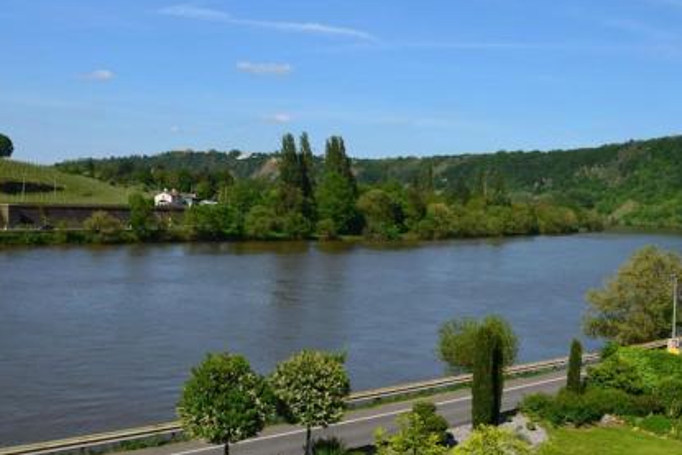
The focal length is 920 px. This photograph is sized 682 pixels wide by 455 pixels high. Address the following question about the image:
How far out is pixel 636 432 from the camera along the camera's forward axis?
90.9 feet

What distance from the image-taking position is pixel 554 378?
36.4 m

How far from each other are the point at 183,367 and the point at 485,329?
1798cm

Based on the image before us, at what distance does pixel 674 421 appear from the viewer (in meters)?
28.1

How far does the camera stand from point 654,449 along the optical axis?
85.1ft

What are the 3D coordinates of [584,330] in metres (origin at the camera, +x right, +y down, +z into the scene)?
(12.26, 5.22, 46.00)

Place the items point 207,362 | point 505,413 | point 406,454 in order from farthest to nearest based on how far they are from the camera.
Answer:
point 505,413 > point 207,362 > point 406,454

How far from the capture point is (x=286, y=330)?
163ft

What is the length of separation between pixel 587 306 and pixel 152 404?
37.4 m

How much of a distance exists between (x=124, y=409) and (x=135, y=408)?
17.2 inches

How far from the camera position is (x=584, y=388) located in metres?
30.6

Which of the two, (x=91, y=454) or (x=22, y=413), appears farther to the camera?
(x=22, y=413)

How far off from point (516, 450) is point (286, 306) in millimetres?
45916

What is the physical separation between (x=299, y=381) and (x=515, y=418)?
30.8ft

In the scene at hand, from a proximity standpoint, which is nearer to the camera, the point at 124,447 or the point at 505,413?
the point at 124,447

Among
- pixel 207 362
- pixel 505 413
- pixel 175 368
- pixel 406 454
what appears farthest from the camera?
pixel 175 368

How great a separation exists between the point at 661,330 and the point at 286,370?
28.1 metres

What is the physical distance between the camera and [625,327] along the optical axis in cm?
4454

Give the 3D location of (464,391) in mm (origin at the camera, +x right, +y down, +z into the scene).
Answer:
(4501, 5979, 33543)

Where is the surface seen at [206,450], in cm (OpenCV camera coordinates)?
(-356, 592, 2483)

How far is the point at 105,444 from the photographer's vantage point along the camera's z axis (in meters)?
25.9

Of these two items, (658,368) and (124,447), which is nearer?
(124,447)

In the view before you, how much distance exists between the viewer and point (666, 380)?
3022 cm
